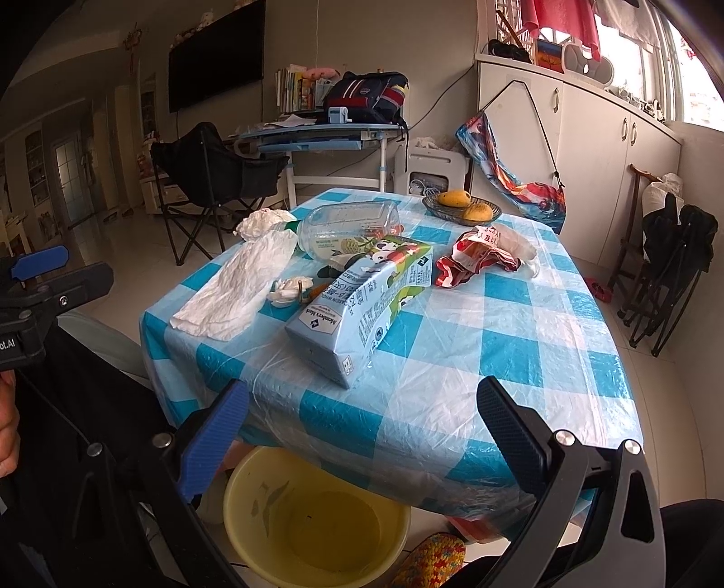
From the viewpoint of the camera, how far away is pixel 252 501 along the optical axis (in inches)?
11.18

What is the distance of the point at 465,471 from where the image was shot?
0.15 metres

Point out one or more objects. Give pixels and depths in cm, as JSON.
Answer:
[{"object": "basin", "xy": [312, 511], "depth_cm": 39.8}, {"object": "carton", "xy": [362, 308], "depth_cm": 17.7}]

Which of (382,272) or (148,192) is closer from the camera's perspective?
(382,272)

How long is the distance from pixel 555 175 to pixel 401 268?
1.26m

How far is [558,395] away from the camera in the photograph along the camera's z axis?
0.16 metres

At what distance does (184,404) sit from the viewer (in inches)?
10.52

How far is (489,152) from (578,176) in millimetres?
467

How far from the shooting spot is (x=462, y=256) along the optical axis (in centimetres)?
29.2

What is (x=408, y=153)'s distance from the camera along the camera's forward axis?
118.4 cm

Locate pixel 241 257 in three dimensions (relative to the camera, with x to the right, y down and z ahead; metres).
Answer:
(-0.138, -0.053, 0.295)

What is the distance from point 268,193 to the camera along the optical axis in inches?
44.28

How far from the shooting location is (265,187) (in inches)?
42.98

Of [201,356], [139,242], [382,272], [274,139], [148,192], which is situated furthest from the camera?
[148,192]

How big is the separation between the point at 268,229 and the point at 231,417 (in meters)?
0.32

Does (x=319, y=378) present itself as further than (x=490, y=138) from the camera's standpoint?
No

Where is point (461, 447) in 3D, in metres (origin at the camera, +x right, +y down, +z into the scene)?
(0.060, 0.086, 0.143)

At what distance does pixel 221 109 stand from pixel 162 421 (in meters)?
2.27
